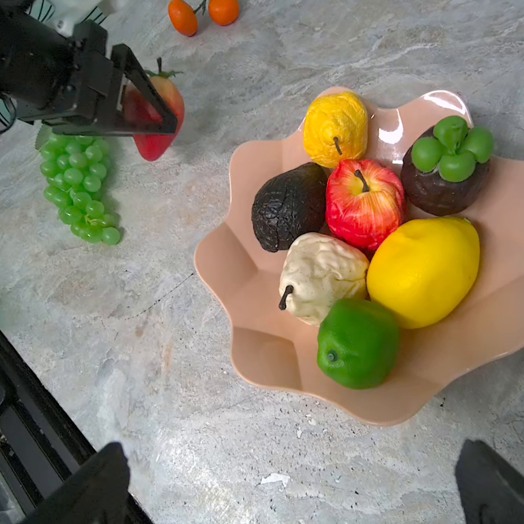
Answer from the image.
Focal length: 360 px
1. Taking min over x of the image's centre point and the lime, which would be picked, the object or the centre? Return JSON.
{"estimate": "the centre"}
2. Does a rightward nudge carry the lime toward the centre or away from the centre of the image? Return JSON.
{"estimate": "away from the centre"}
